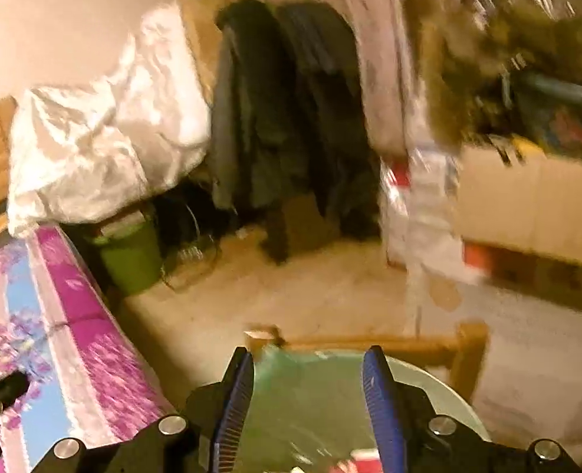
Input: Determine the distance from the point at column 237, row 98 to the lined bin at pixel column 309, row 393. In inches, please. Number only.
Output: 39.3
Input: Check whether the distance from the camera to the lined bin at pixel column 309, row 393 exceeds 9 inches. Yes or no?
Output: yes
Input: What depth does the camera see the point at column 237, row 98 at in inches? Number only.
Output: 43.4
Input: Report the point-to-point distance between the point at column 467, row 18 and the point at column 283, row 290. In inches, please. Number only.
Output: 44.6
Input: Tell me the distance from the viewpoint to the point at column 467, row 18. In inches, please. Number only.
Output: 15.0
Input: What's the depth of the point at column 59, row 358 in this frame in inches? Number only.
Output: 15.7
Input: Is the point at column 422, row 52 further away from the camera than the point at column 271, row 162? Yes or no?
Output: no
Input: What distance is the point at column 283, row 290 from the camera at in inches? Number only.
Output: 53.6
